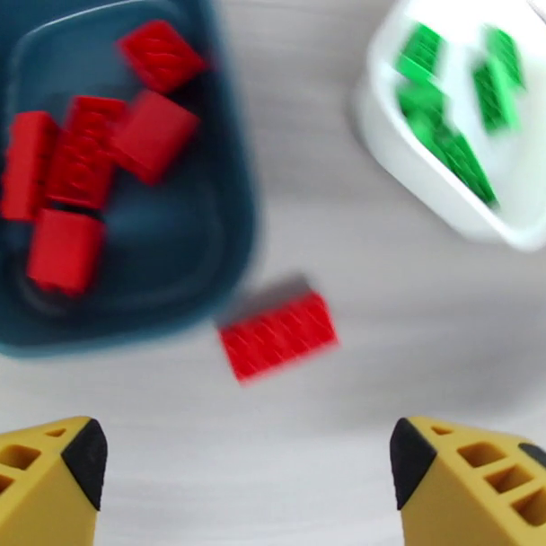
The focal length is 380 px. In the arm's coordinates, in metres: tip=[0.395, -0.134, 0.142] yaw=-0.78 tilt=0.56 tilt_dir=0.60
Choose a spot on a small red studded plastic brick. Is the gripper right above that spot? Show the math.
Small red studded plastic brick: at (158, 54)
Where the gripper would land: (212, 361)
Error right in the image ≈ -0.036 m
Error up in the image ≈ 0.183 m
Image right, in the arm's axes = (cos(yaw), sin(yaw)) = (cos(-0.78), sin(-0.78)) = (0.711, -0.703)
Image up, in the arm's axes = (-sin(yaw), cos(yaw)) = (0.703, 0.711)
Move = error right * image right + error up * image up = -0.036 * (0.711, -0.703) + 0.183 * (0.703, 0.711) = (0.103, 0.155) m
Goal = tip + move = (0.395, -0.134) + (0.103, 0.155) = (0.498, 0.021) m
Length of the move = sqrt(0.103^2 + 0.155^2) = 0.186 m
Lined up (within 0.02 m)? 0.186 >= 0.02, so no
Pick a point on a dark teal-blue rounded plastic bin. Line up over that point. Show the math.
Dark teal-blue rounded plastic bin: at (180, 235)
Where the gripper would land: (212, 361)
Error right in the image ≈ -0.019 m
Error up in the image ≈ 0.074 m
Image right, in the arm's axes = (cos(yaw), sin(yaw)) = (cos(-0.78), sin(-0.78)) = (0.711, -0.703)
Image up, in the arm's axes = (-sin(yaw), cos(yaw)) = (0.703, 0.711)
Move = error right * image right + error up * image up = -0.019 * (0.711, -0.703) + 0.074 * (0.703, 0.711) = (0.039, 0.066) m
Goal = tip + move = (0.395, -0.134) + (0.039, 0.066) = (0.434, -0.068) m
Length of the move = sqrt(0.039^2 + 0.066^2) = 0.077 m
Lined up already (within 0.02 m)? 0.077 >= 0.02, so no
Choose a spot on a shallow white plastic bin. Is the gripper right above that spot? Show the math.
Shallow white plastic bin: at (524, 162)
Where the gripper would land: (212, 361)
Error right in the image ≈ 0.238 m
Error up in the image ≈ 0.139 m
Image right, in the arm's axes = (cos(yaw), sin(yaw)) = (cos(-0.78), sin(-0.78)) = (0.711, -0.703)
Image up, in the arm's axes = (-sin(yaw), cos(yaw)) = (0.703, 0.711)
Move = error right * image right + error up * image up = 0.238 * (0.711, -0.703) + 0.139 * (0.703, 0.711) = (0.267, -0.068) m
Goal = tip + move = (0.395, -0.134) + (0.267, -0.068) = (0.662, -0.202) m
Length of the move = sqrt(0.267^2 + (-0.068)^2) = 0.276 m
Lined up (within 0.02 m)? 0.276 >= 0.02, so no
